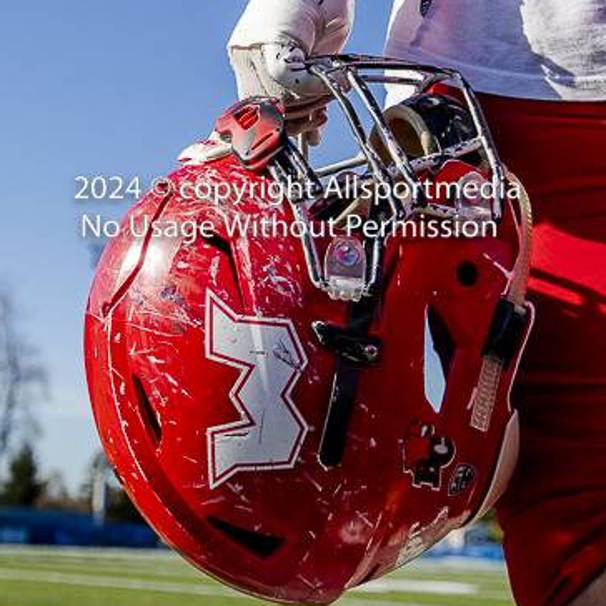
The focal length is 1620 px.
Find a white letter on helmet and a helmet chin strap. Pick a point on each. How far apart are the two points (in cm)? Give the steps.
White letter on helmet: pixel (255, 392), depth ≈ 92.6 cm
Helmet chin strap: pixel (505, 320), depth ≈ 95.5 cm
Gap in the image plane ≈ 15.1 cm
Depth gap = 95.5 − 92.6 = 2.9 cm
Distance = √(gap in the image plane² + depth gap²) = √(15.1² + 2.9²) = 15.4 cm
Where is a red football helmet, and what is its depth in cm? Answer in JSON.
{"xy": [315, 337], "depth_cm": 92.9}
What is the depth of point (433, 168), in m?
0.964
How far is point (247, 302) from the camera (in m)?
0.939
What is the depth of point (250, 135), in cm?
97.2
